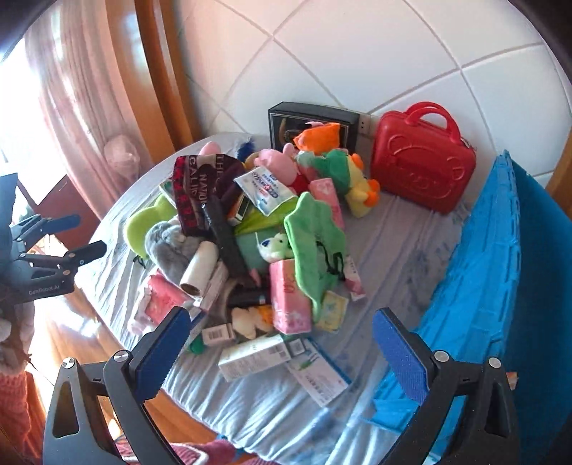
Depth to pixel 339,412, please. around 27.9 centimeters
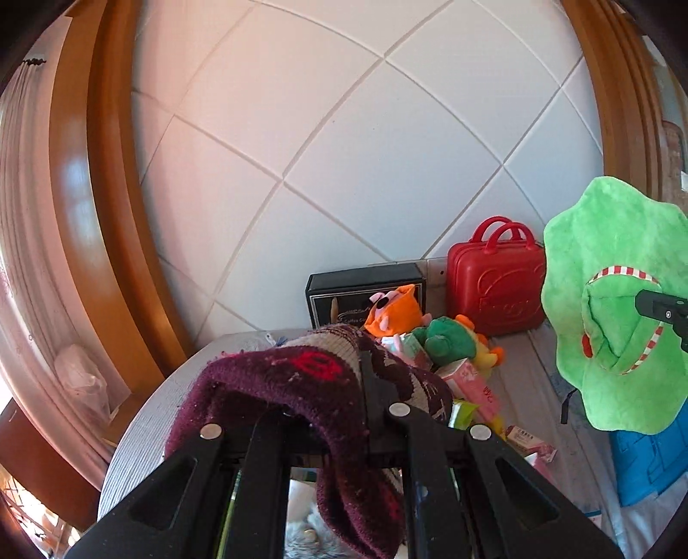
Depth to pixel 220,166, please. around 58.8 centimeters
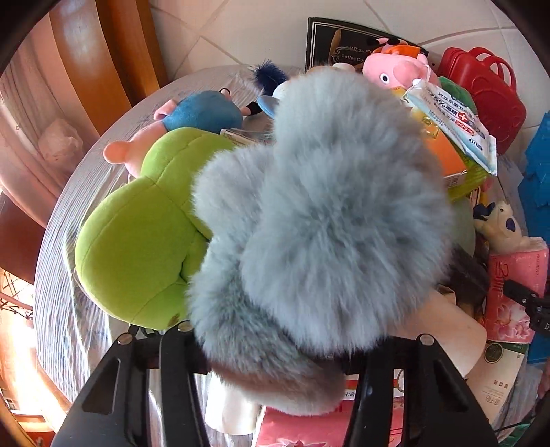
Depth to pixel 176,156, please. around 15.0 centimeters
